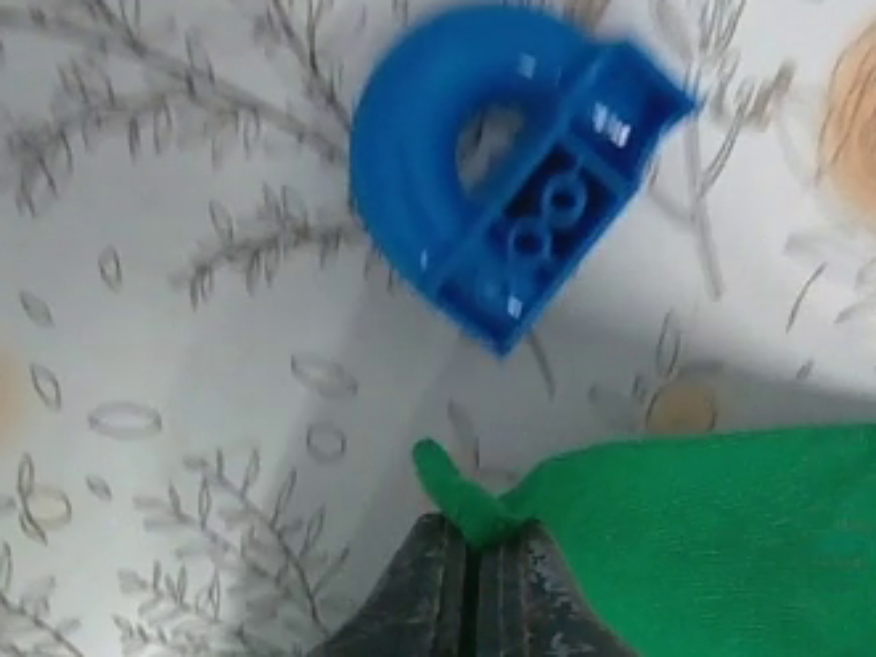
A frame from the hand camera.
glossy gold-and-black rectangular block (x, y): can't see any glossy gold-and-black rectangular block
